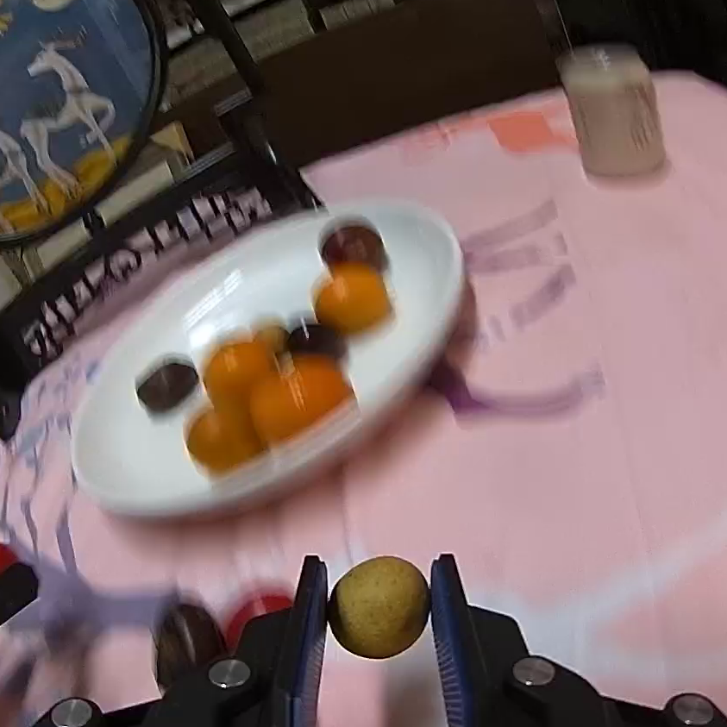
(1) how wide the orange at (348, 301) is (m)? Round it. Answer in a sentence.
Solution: For the orange at (348, 301), the width is 0.04 m.
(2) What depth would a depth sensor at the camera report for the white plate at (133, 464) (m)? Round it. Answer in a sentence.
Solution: The estimated depth of the white plate at (133, 464) from the camera is 0.29 m.
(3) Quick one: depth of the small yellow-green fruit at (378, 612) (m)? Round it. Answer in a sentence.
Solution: By my estimate, the small yellow-green fruit at (378, 612) is 0.11 m from the camera.
